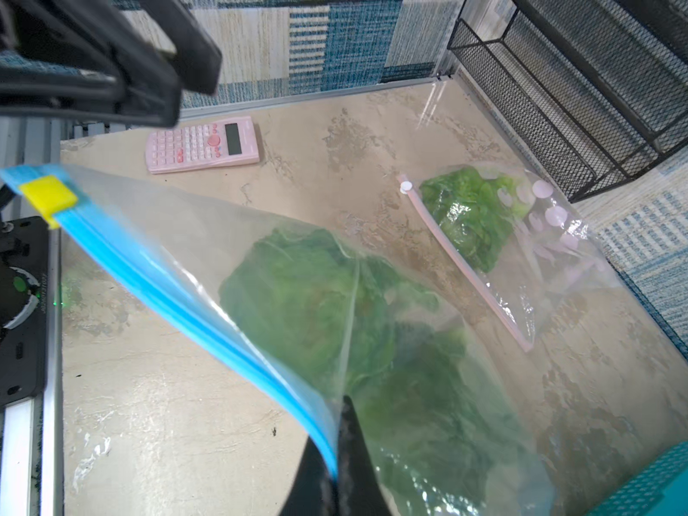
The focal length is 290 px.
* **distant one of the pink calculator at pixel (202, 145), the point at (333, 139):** the point at (333, 139)
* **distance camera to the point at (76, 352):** 29 cm
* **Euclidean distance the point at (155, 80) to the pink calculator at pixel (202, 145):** 38 cm
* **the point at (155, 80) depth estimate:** 8 cm
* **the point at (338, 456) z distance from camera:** 7 cm
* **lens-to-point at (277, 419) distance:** 30 cm
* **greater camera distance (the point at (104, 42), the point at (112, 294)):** the point at (112, 294)
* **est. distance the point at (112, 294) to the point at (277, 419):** 23 cm
